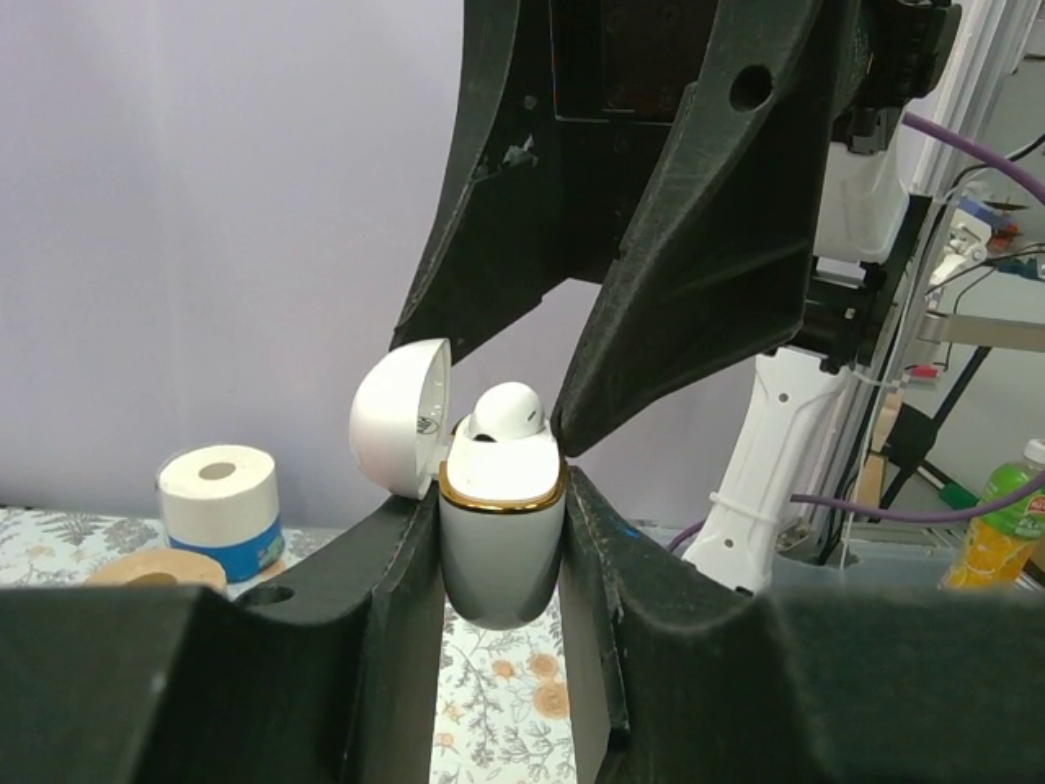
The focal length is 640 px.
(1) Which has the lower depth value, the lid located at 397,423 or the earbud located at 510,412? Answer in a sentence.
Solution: Of the earbud located at 510,412 and the lid located at 397,423, the one nearer the lens is the lid.
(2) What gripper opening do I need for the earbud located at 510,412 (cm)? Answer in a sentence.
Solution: A grasp on the earbud located at 510,412 requires a jaw opening of about 1.5cm.
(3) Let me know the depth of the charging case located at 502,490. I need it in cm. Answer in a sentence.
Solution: Relative to the camera, the charging case located at 502,490 sits at a depth of 10.9cm.
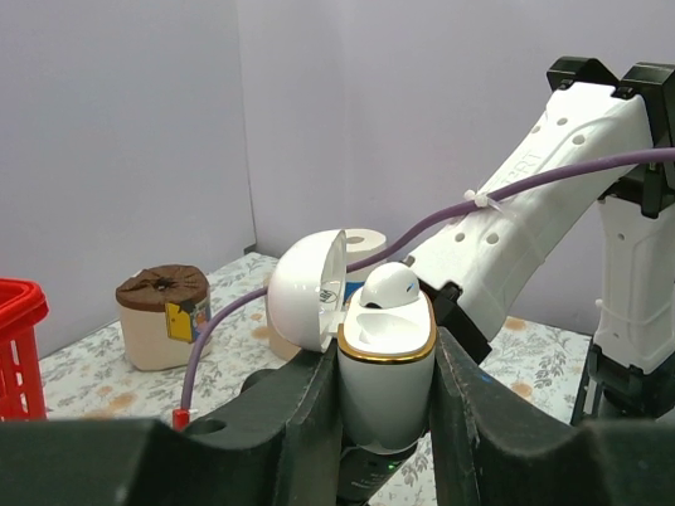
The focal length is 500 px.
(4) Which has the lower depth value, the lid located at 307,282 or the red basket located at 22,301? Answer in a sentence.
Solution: Of the red basket located at 22,301 and the lid located at 307,282, the one nearer the lens is the lid.
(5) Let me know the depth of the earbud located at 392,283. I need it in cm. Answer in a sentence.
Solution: Relative to the camera, the earbud located at 392,283 sits at a depth of 13.0cm.
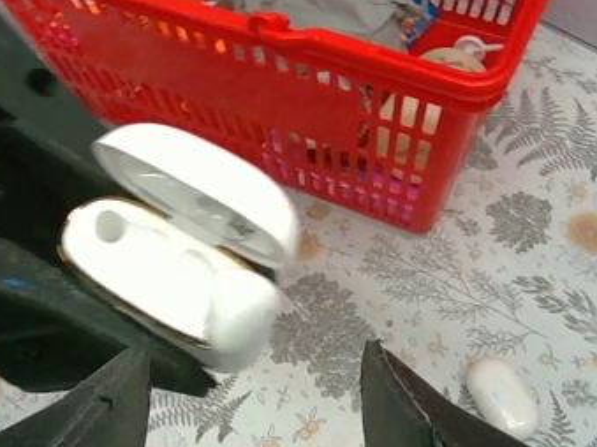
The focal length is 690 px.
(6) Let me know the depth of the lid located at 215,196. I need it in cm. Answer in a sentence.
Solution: Relative to the camera, the lid located at 215,196 sits at a depth of 14.9cm.
